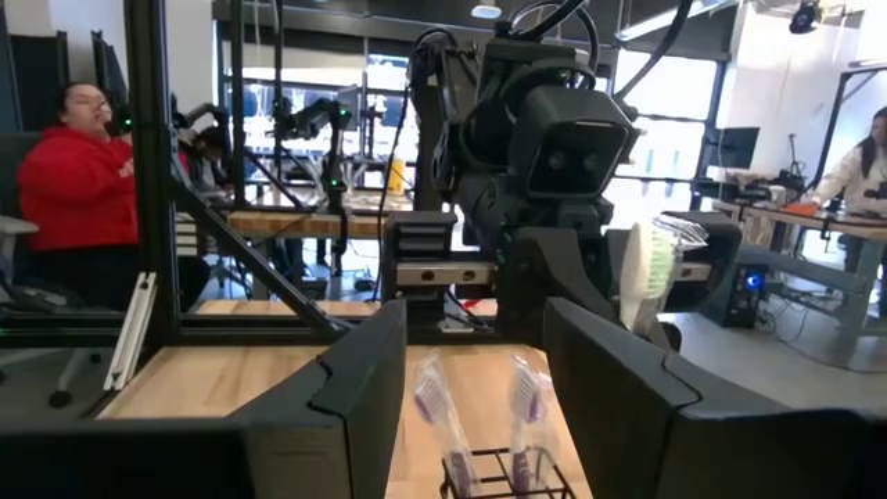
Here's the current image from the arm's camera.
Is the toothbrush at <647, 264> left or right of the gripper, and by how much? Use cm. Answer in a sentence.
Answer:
The side-to-side move that centers the gripper on the toothbrush at <647, 264> is 6 centimeters to the right.
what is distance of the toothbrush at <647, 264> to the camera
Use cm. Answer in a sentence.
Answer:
Looking through the camera, the toothbrush at <647, 264> is about 16 centimeters away.
